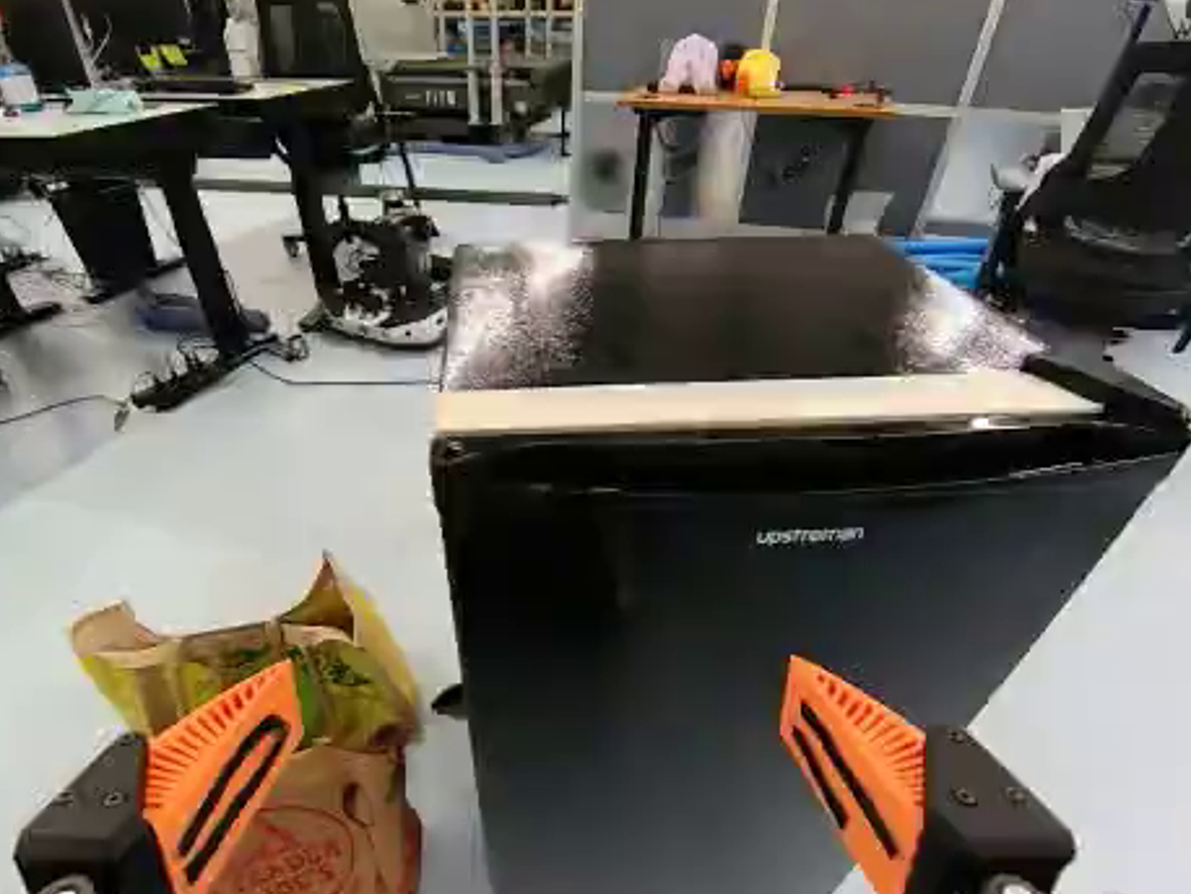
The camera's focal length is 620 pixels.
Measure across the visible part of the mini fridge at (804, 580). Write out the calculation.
Actual span ≈ 43.9 cm
Edges: (454, 592), (1089, 571)
Span in the image = √((1089 − 454)² + (592 − 571)²) = 635 px
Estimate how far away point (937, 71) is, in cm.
245.1
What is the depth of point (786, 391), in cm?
39.5
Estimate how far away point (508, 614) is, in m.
0.420
